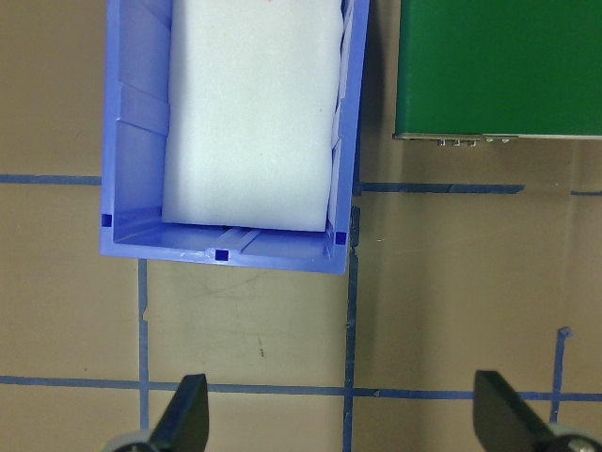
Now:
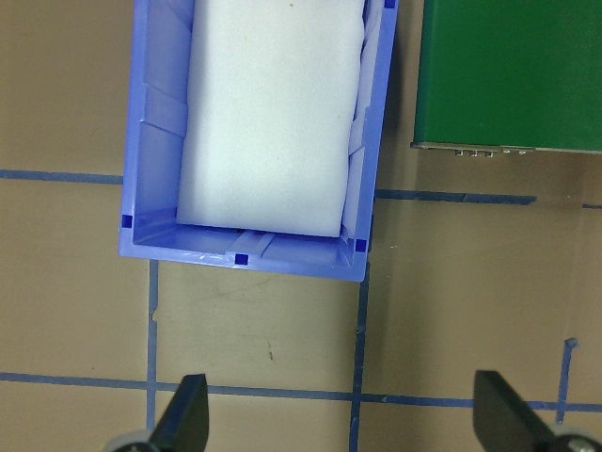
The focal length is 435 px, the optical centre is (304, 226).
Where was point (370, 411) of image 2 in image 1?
[363, 406]
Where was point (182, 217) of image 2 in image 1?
[168, 216]
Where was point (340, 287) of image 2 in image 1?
[328, 282]
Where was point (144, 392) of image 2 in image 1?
[137, 391]
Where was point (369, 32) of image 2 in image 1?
[346, 24]
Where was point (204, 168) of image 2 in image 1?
[188, 166]
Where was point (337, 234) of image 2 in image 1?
[322, 229]
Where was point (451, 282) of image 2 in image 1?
[441, 273]
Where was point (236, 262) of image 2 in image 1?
[216, 258]
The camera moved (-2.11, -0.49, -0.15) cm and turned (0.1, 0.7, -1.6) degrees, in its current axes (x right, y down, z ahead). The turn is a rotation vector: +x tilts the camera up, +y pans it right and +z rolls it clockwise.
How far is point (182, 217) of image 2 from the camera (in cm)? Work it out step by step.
In image 1: (168, 216)
Lens distortion: small
Corrected for the turn = (168, 216) rotated by (-0.1, -0.7, 1.6) degrees = (162, 213)
Parallax in x = 162 - 182 = -20 px
Pixels from centre = 162 - 304 = -142 px
Depth = (focal length * move right - pixels from centre * move ahead) / parallax = (435 * (-2.11) - (-142) * (-0.15)) / (-20) = (-917.85 - 21.3) / (-20) = -939.15 / (-20) = 47.0 cm
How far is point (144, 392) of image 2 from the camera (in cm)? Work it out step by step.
In image 1: (137, 391)
Lens distortion: small
Corrected for the turn = (137, 391) rotated by (-0.1, -0.7, 1.6) degrees = (126, 388)
Parallax in x = 126 - 144 = -18 px
Pixels from centre = 126 - 304 = -178 px
Depth = (focal length * move right - pixels from centre * move ahead) / parallax = (435 * (-2.11) - (-178) * (-0.15)) / (-18) = (-917.85 - 26.7) / (-18) = -944.55 / (-18) = 52.5 cm
